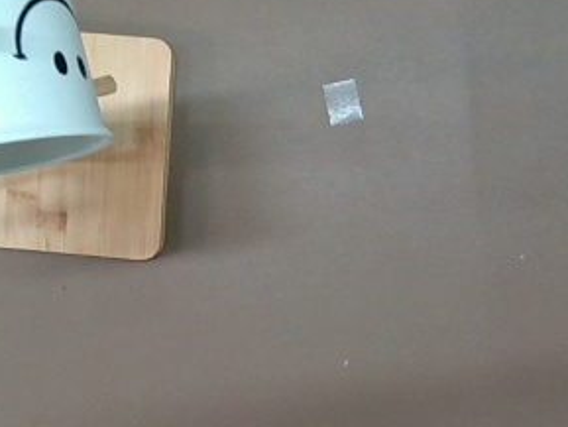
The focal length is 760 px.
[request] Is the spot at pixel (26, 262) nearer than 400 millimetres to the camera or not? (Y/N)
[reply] N.
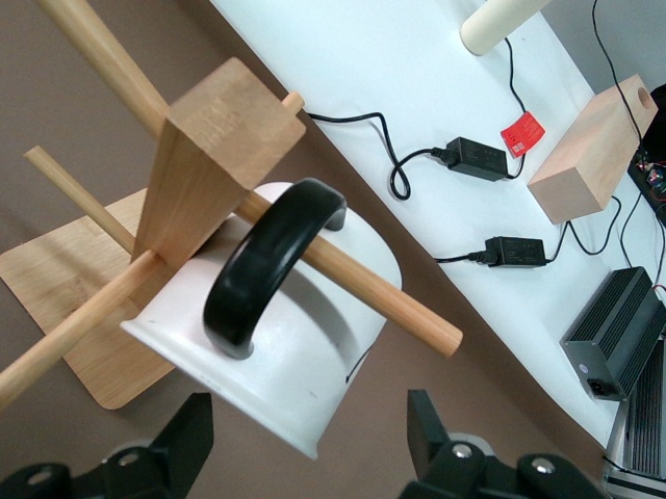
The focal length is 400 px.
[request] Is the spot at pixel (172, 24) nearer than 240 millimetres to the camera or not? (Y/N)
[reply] N.
